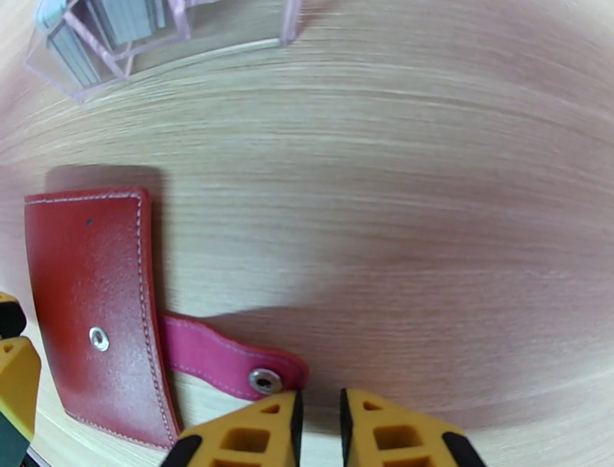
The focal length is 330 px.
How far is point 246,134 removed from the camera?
0.09m

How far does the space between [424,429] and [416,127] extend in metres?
0.08

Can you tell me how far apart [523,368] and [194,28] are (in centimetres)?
16.0

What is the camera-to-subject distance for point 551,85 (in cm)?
7.1

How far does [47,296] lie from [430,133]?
0.15 m

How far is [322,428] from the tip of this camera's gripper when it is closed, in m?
0.02

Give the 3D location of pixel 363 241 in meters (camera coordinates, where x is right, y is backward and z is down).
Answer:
(0.012, -0.087, 0.000)

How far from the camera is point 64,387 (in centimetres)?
9.7

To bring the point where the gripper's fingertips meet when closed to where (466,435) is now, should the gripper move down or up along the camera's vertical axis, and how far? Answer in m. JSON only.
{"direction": "down", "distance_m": 0.020}

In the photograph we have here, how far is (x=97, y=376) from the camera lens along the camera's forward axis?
0.09 meters

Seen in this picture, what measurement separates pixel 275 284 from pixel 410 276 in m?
0.04

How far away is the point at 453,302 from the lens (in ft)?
0.28

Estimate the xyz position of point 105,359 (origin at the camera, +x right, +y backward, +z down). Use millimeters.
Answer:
(-79, -93, 44)

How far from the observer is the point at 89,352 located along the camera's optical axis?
0.306 ft

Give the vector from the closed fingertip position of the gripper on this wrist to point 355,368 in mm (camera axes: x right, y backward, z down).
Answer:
(9, -2, -11)

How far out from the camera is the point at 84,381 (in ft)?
0.31

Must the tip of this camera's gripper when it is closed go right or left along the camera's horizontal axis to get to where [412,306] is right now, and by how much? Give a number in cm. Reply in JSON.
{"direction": "right", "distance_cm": 2.5}

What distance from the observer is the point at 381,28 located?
7.9 cm

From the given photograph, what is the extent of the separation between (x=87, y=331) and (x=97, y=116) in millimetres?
83

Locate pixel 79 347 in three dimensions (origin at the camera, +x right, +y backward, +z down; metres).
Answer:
(-0.093, -0.093, 0.042)

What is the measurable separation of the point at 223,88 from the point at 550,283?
4.66 inches

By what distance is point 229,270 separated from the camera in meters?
0.09
